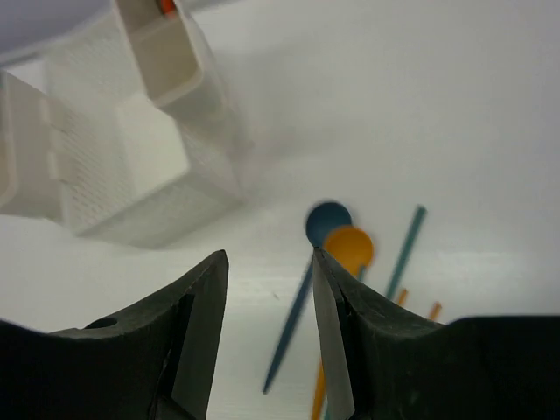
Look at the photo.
The distance between the lens and the spot at (42, 24) is 49.4 cm.
The distance from the camera to the spot at (458, 29) is 32.9 cm.
Seen from the camera, the spot at (317, 353) lies at a depth of 29.4 cm.
